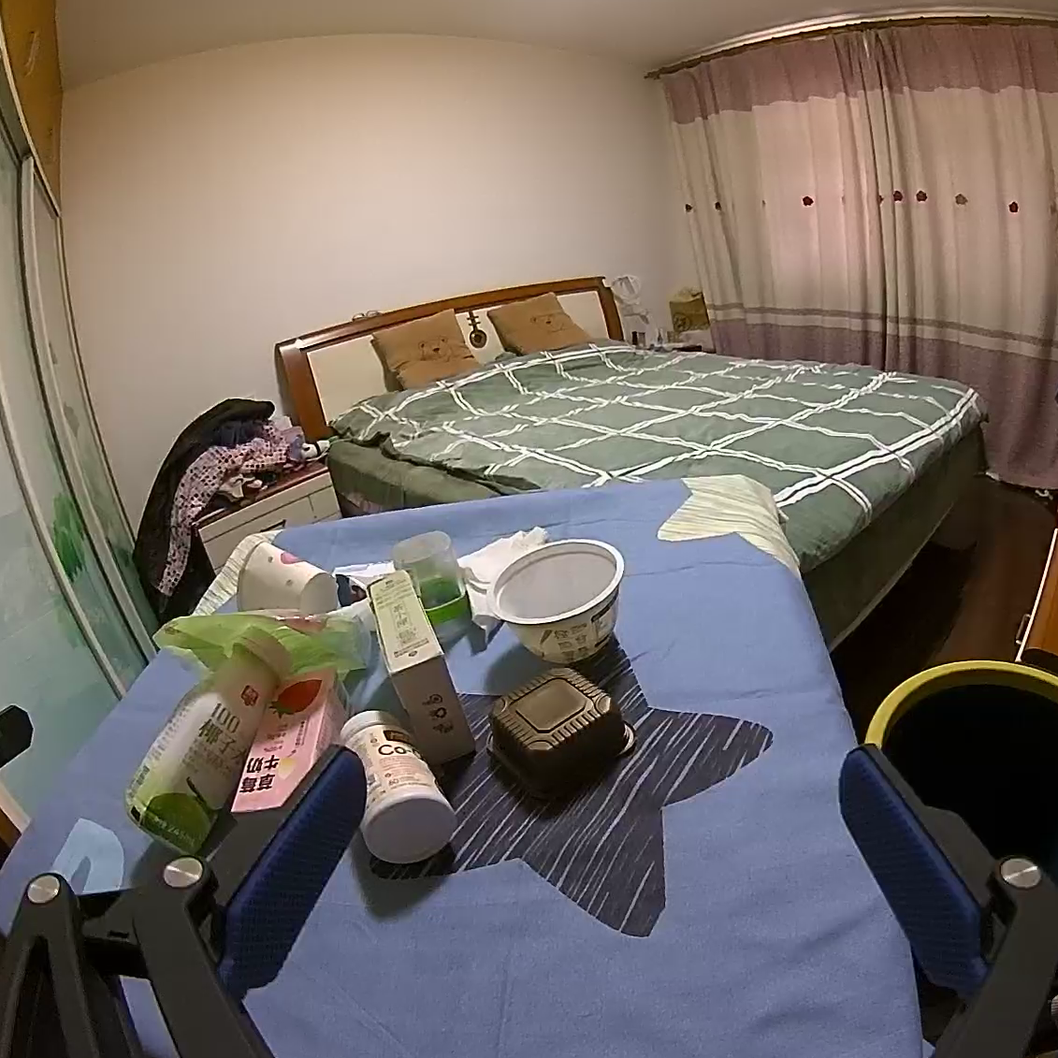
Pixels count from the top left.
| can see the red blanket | false |
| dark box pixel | (556, 742) |
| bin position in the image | (1013, 775) |
